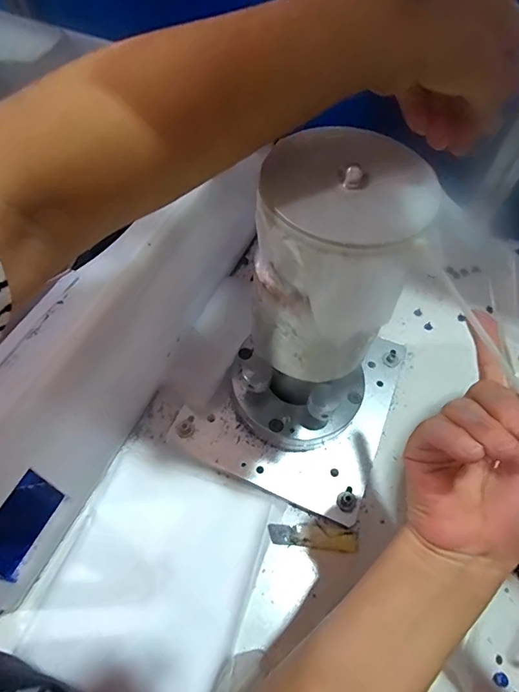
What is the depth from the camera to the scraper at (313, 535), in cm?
42.3
